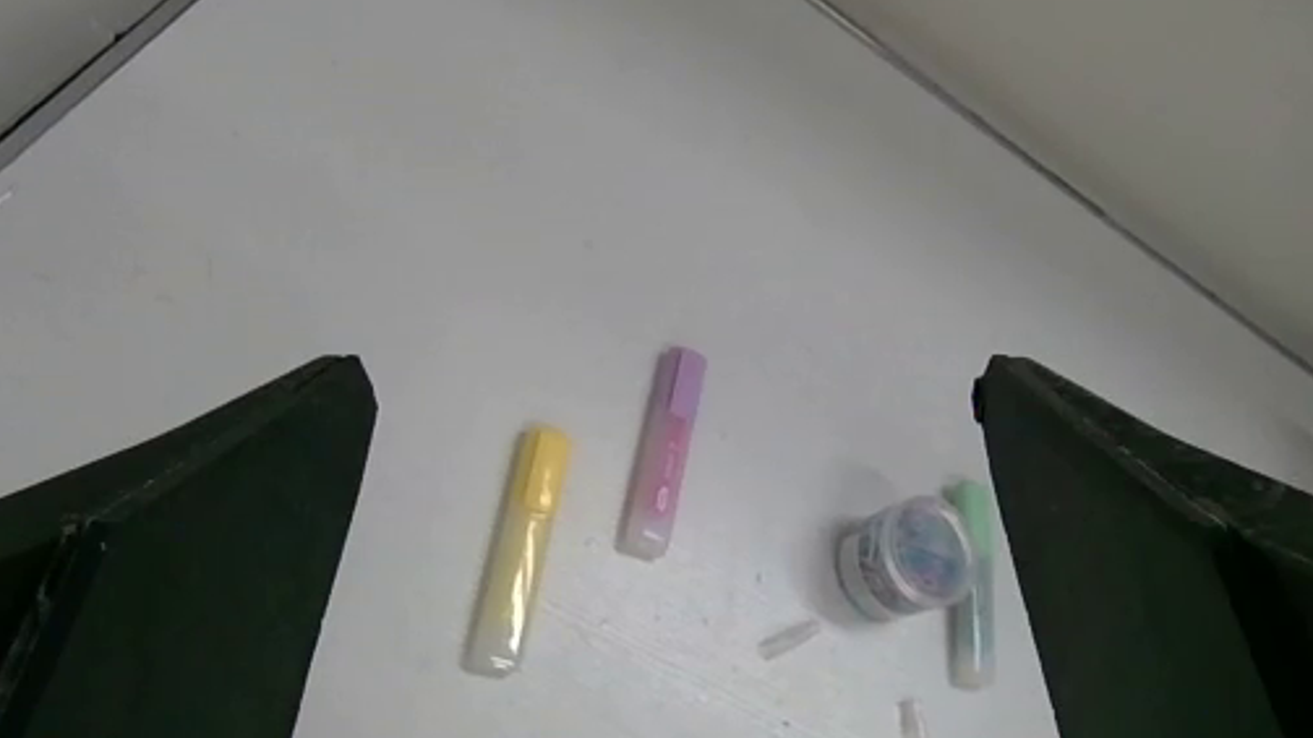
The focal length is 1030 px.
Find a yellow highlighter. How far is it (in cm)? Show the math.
Location: (541, 452)
Edges: (488, 673), (548, 428)
Apparent size = sqrt((548 - 488)^2 + (673 - 428)^2) = 252 px
Physical size ≈ 11.7 cm
Depth = focal length * physical size / apparent size = 1030 * 11.7 / 252 = 47.8 cm
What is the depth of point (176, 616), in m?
0.097
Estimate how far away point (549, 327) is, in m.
0.555
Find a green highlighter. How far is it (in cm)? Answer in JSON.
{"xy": [972, 616], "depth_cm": 58.7}
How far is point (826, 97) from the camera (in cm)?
73.9
